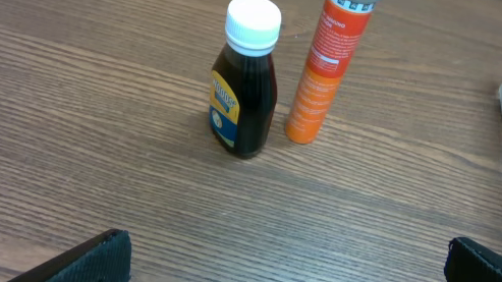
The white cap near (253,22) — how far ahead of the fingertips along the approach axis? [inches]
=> 4.3
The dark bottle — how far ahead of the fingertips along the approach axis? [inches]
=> 4.7
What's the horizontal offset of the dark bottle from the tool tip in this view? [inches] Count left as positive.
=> 1.0
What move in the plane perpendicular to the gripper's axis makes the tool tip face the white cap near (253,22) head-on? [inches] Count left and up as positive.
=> [0.7, 1.9]
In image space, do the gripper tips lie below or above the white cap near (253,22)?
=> below
